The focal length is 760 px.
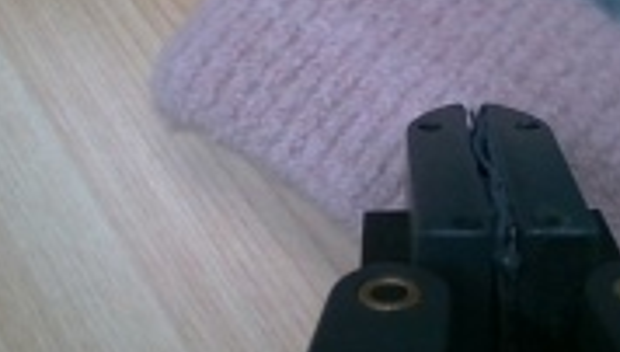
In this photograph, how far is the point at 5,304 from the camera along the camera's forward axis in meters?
0.146

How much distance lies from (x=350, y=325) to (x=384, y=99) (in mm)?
49

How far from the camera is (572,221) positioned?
7.3 cm

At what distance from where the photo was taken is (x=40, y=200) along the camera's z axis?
0.148 m

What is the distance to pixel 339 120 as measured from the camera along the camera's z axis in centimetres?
10.9

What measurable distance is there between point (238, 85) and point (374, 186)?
0.125ft

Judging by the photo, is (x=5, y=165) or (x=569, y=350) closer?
(x=569, y=350)

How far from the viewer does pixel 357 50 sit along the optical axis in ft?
0.373

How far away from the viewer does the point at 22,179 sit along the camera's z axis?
15.0 centimetres

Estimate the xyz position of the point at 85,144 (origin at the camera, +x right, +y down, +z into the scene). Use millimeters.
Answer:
(-41, -6, 148)

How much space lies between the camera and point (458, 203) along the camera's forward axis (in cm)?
7.9

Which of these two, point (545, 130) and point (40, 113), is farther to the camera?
point (40, 113)

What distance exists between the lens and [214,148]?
0.458 ft

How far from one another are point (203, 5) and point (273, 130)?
3.2 centimetres

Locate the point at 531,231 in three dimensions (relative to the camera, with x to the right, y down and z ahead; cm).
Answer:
(2.2, 0.5, 7.2)

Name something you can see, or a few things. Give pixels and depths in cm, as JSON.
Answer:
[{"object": "cuff", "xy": [440, 88], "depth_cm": 10.7}]

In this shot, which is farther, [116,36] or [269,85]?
[116,36]

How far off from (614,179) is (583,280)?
0.026m
